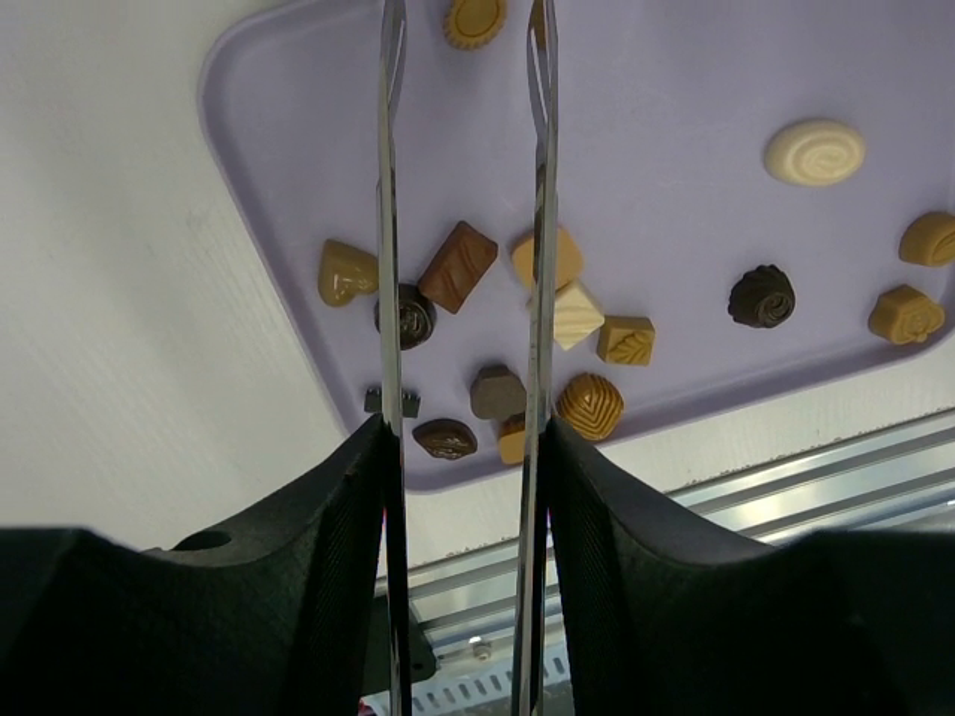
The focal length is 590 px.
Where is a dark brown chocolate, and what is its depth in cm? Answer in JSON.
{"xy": [466, 254], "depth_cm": 24.5}
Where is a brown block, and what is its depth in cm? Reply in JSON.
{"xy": [624, 343], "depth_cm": 26.8}
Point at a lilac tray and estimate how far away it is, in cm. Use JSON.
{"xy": [678, 90], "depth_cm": 23.4}
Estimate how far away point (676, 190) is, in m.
0.252
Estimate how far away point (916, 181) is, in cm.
25.7
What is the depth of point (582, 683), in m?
0.093
